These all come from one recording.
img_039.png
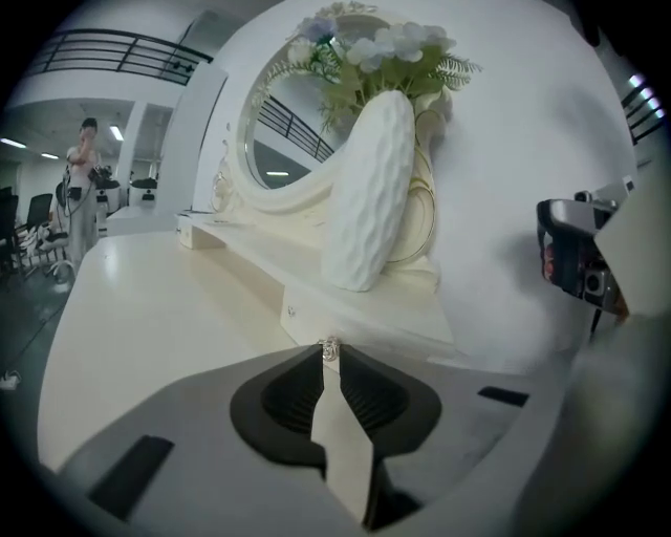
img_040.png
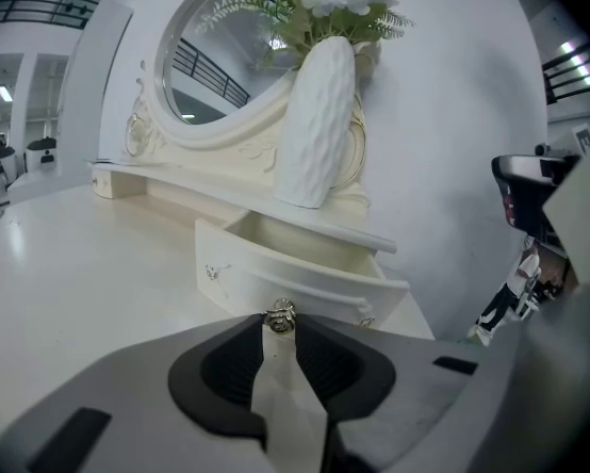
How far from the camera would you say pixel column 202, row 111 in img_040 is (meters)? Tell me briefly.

0.28 m.

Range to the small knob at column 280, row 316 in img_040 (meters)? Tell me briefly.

About 0.10 m.

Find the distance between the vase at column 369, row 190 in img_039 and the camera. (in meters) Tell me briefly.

0.12 m, roughly.

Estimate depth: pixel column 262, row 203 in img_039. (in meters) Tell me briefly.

The camera is 0.32 m from pixel column 262, row 203 in img_039.

